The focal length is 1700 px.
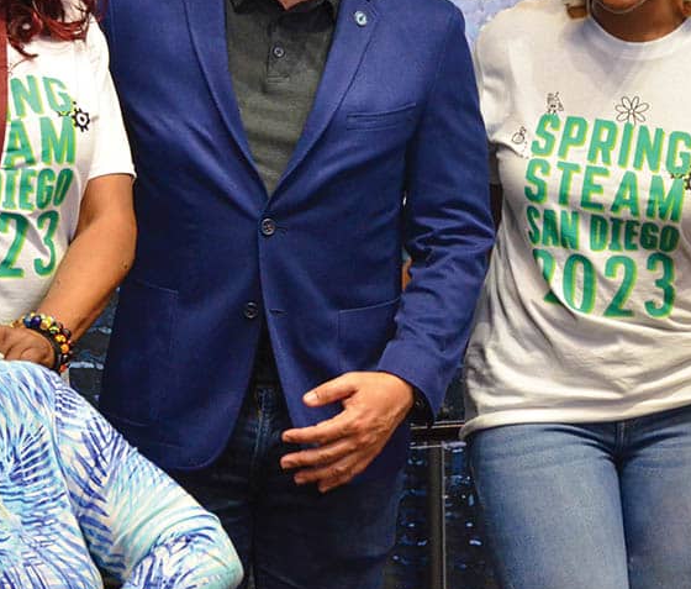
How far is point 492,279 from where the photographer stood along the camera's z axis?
8.98 feet

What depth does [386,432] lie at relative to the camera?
255 centimetres

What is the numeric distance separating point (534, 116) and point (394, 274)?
33cm

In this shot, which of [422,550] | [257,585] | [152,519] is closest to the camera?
[152,519]

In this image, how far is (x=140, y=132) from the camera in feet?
8.66

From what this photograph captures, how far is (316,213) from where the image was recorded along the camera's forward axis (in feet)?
8.43

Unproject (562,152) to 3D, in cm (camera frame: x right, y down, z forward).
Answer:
(33, -22, 264)

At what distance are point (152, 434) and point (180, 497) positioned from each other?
0.30m

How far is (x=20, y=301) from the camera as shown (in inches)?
99.5

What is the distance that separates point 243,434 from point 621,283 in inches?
24.4

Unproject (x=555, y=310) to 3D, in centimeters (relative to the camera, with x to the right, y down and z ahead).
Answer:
(32, 2, 263)

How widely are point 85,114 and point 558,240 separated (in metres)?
0.75

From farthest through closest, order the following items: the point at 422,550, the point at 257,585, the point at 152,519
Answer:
the point at 422,550, the point at 257,585, the point at 152,519

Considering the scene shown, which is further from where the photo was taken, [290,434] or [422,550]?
[422,550]

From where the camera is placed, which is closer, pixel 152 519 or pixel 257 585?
pixel 152 519

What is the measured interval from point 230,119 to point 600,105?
0.58 m

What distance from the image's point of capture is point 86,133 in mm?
2553

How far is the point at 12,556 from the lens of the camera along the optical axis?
221 centimetres

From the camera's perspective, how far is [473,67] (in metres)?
2.71

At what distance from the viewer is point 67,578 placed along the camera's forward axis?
7.37 feet

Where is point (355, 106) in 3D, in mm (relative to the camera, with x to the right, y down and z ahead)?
(16, -285, 2575)

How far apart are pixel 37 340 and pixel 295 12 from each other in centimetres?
67
